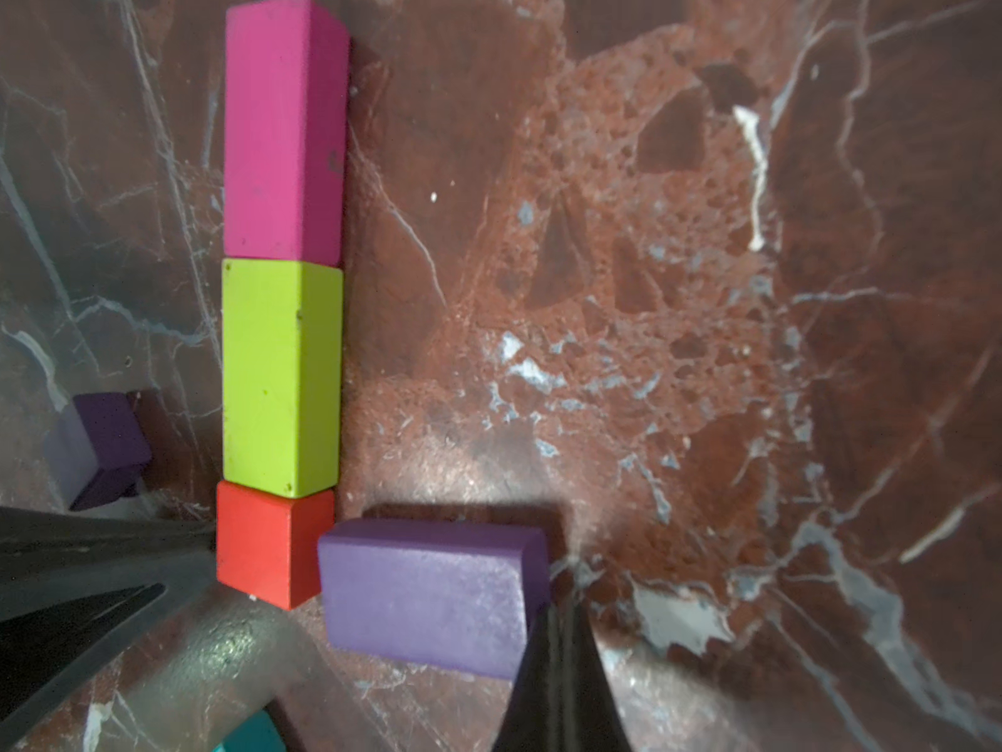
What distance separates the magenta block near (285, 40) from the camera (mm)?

105 mm

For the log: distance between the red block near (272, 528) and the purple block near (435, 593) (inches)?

2 in

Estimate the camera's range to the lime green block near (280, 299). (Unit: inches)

4 in

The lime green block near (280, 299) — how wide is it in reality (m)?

0.03 m

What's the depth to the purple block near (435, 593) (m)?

0.10 m

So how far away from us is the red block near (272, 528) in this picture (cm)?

12 cm

